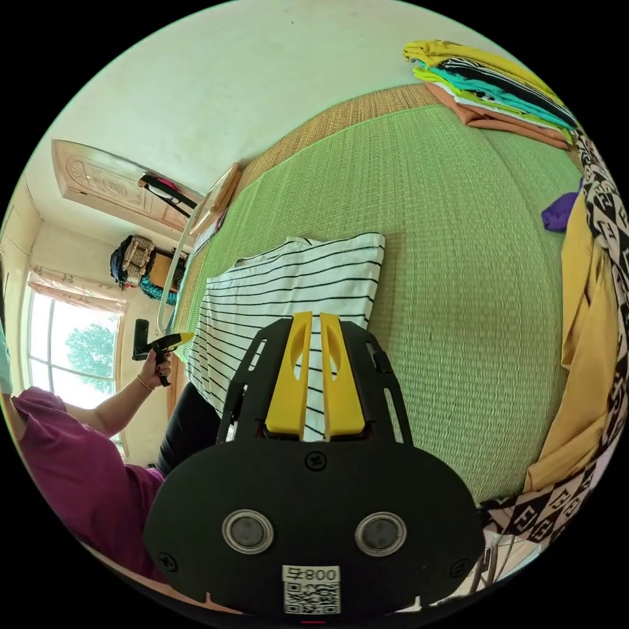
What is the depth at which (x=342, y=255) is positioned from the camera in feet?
0.825

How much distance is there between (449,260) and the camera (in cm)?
17.5

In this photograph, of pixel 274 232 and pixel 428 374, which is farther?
pixel 274 232

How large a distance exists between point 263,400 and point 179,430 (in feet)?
1.987

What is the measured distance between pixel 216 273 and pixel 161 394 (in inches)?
135.81

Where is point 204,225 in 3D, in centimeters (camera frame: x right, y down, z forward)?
(-59.4, -51.1, 79.6)

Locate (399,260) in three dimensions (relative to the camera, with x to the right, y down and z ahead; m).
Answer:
(0.109, -0.077, 0.215)

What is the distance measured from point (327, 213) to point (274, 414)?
0.348m

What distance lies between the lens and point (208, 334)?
0.476 m

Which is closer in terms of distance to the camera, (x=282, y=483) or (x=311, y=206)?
(x=282, y=483)

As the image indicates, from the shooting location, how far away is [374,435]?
56 millimetres

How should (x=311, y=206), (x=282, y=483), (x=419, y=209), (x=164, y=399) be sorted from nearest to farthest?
(x=282, y=483)
(x=419, y=209)
(x=311, y=206)
(x=164, y=399)

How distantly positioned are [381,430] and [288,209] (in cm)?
46.9

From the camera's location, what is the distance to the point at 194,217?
954mm

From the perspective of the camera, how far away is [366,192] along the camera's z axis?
0.880 ft

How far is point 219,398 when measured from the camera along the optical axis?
369mm

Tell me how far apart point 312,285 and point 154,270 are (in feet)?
8.876

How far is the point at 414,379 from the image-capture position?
17.4 centimetres

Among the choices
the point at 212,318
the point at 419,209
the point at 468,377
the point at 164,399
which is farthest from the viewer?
the point at 164,399

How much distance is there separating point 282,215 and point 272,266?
15.6cm

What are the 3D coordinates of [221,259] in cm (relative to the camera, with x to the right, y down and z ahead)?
(-34.7, -22.7, 60.4)

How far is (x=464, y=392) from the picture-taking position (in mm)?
138

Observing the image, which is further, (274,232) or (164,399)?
(164,399)
